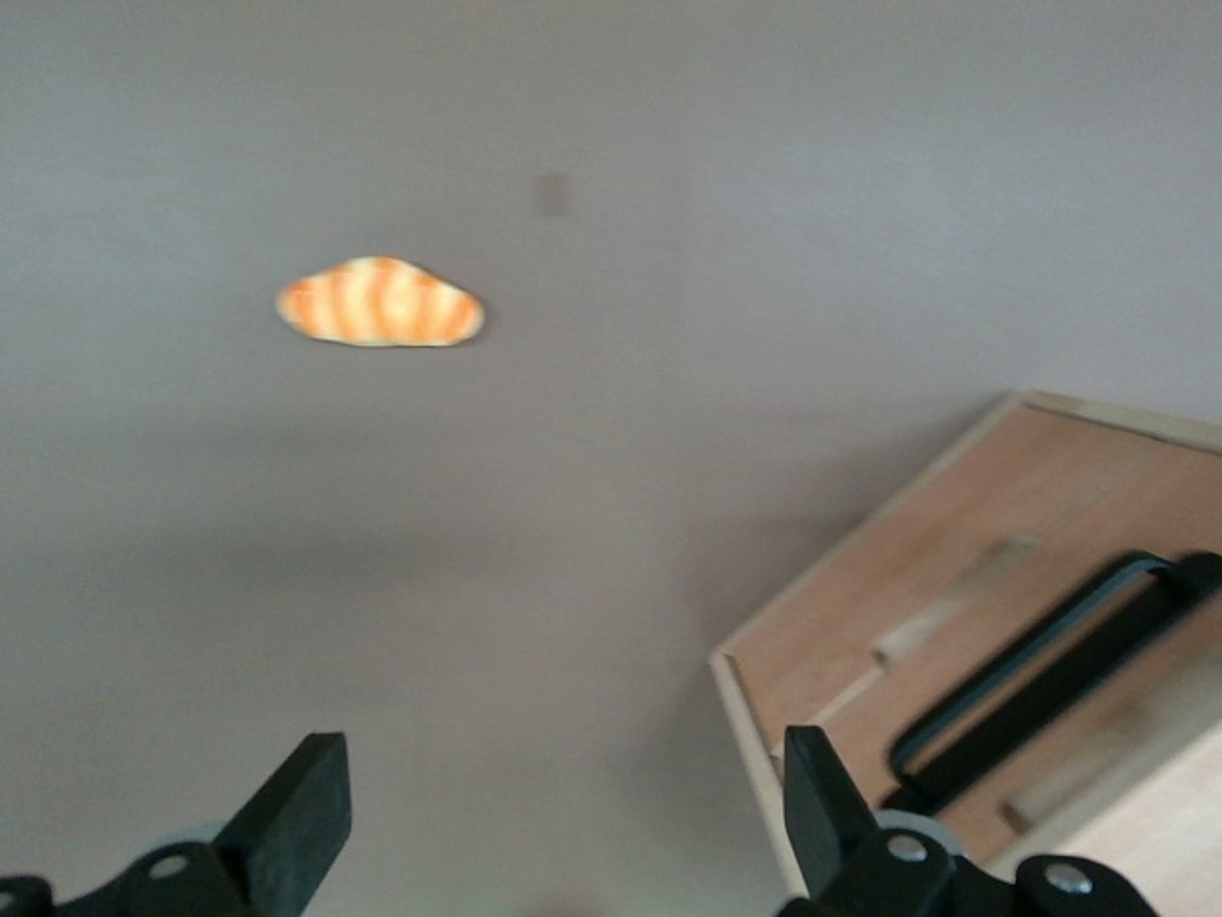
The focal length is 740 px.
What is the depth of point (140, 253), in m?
0.535
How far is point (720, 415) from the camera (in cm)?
58.3
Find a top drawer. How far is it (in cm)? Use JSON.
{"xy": [917, 623], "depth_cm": 45.1}
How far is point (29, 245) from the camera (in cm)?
53.0
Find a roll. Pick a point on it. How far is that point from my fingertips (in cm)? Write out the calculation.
Where the fingertips would meet: at (561, 706), depth: about 16.3 cm
Roll: at (380, 304), depth: about 53.7 cm
Ahead = object depth - fingertip depth = 53.7 - 16.3 = 37.4 cm
Right of the fingertips: about -15.9 cm
Down from the fingertips: about -17.2 cm
Total distance = sqrt(ahead^2 + right^2 + down^2) = sqrt(37.4^2 + (-15.9)^2 + (-17.2)^2) = 44.1 cm
